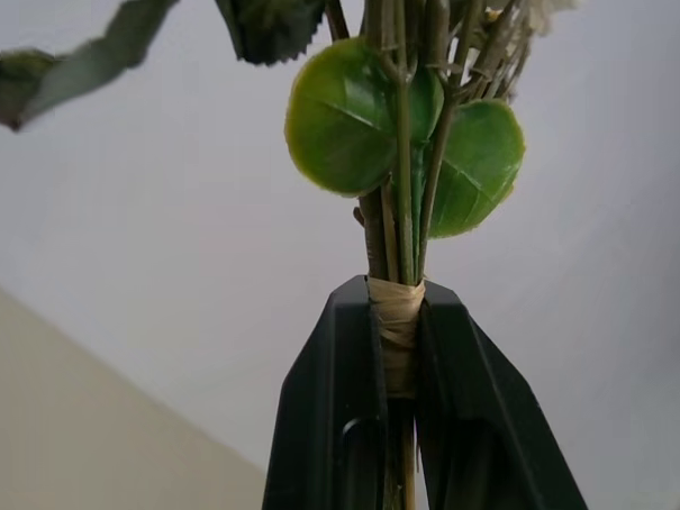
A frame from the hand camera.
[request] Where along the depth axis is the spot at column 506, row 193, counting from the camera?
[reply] Roughly 3.3 inches.
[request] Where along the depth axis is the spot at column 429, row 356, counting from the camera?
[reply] Roughly 2.8 inches.
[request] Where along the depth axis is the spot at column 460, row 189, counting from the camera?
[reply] Roughly 3.0 inches.
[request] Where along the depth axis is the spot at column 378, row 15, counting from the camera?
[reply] Roughly 2.8 inches.
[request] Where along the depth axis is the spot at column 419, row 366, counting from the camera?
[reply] Roughly 3.0 inches.
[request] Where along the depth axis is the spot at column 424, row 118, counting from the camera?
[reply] Roughly 3.0 inches.
